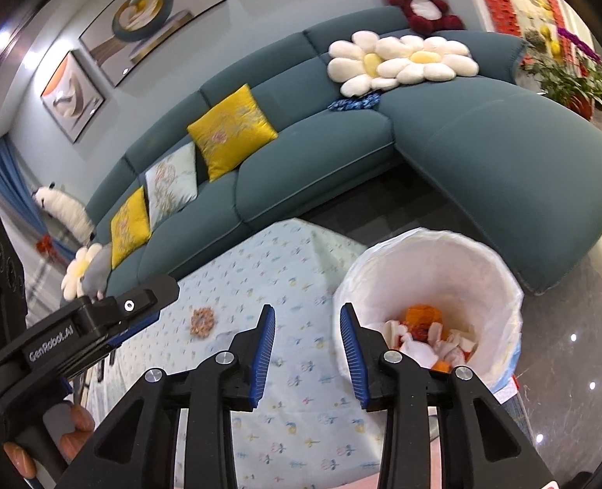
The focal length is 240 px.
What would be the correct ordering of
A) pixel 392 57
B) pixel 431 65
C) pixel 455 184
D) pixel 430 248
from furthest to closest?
pixel 392 57
pixel 431 65
pixel 455 184
pixel 430 248

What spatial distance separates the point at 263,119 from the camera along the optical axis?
112.0 cm

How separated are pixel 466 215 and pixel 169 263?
1.18 m

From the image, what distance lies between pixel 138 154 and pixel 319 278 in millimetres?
1606

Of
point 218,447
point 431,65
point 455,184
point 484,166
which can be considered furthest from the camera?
point 431,65

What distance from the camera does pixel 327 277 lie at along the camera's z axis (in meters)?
0.43

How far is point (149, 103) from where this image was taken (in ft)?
3.90

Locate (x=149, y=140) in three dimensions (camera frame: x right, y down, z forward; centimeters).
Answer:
(-100.5, -70.0, 126.9)

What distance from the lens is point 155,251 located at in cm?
107.9

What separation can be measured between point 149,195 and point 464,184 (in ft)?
5.06

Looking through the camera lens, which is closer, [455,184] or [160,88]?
[455,184]

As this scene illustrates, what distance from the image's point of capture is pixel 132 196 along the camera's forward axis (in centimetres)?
133.6

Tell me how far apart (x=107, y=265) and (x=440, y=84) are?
2.15 metres

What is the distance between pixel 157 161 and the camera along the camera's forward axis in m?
1.33

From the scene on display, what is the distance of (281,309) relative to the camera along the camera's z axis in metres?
0.41

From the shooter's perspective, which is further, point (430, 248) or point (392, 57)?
point (392, 57)

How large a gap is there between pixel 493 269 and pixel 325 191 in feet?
2.44

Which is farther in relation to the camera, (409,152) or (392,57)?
(392,57)

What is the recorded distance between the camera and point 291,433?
25.8 cm

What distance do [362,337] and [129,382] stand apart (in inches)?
28.99

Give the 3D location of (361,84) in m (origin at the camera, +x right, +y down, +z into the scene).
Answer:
(0.307, -0.841, 1.037)

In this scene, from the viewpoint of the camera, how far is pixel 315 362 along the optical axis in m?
0.32

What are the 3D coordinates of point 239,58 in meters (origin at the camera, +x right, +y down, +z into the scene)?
(-0.392, -1.168, 1.150)
